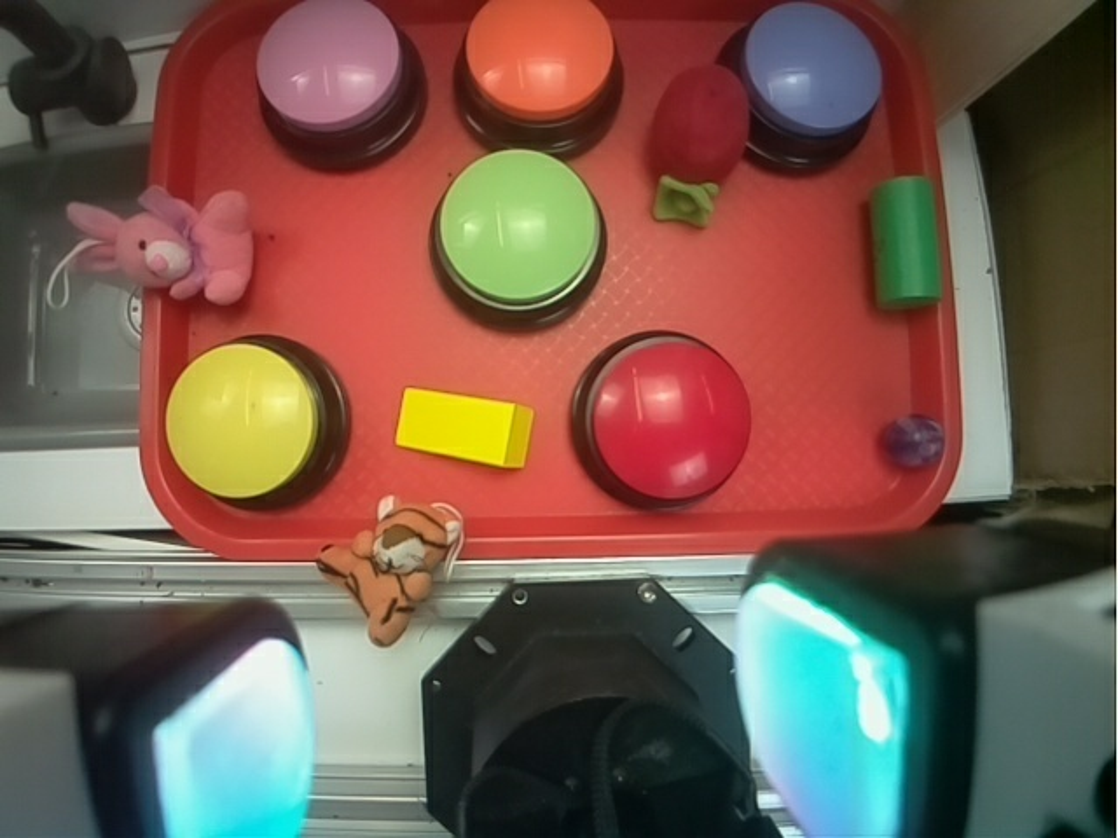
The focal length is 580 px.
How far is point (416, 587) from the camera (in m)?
0.242
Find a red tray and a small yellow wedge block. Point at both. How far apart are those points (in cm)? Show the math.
Red tray: pixel (786, 350), depth ≈ 28.9 cm
Small yellow wedge block: pixel (463, 426), depth ≈ 27.0 cm
Gap across the image ≈ 16.6 cm
Depth gap = 28.9 - 27.0 = 1.9 cm
Total distance = √(gap across the image² + depth gap²) = √(16.6² + 1.9²) = 16.7 cm
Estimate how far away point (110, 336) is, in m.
0.290
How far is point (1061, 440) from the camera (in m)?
0.270
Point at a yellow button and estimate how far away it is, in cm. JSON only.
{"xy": [247, 419], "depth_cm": 25.0}
